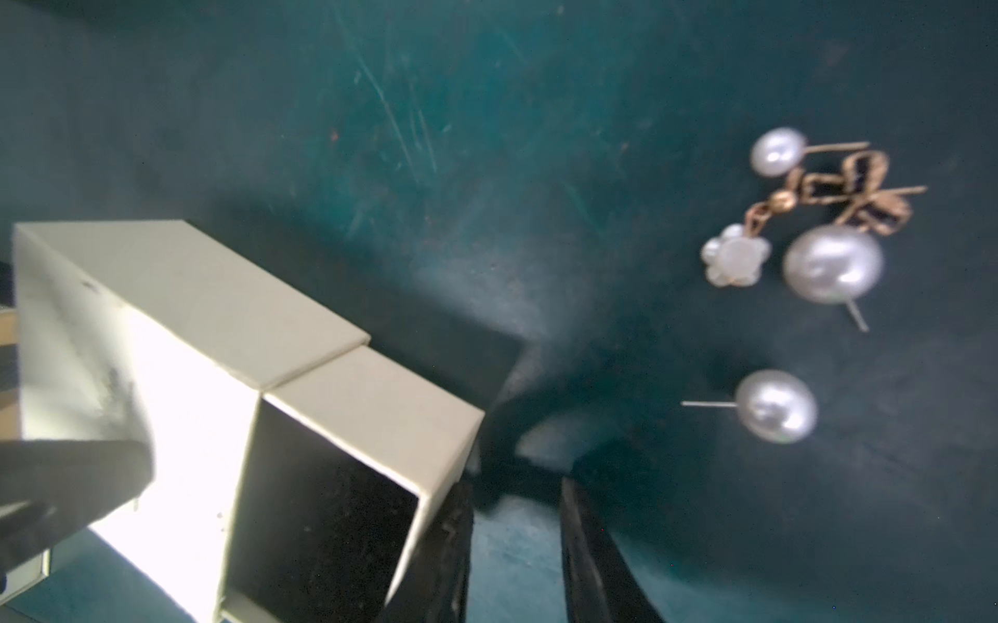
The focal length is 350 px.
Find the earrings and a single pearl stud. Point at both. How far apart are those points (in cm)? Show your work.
Earrings: pixel (834, 264), depth ~ 6.6 cm
Single pearl stud: pixel (777, 406), depth ~ 7.3 cm
Offset in the image plane ~ 2.7 cm
Depth offset = 7.3 - 6.6 = 0.7 cm
Straight-line distance = sqrt(offset in the image plane**2 + depth offset**2) = sqrt(2.7**2 + 0.7**2) = 2.8 cm
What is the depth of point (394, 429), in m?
0.08
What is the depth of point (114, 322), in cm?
8.1
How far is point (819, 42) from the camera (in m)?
0.07
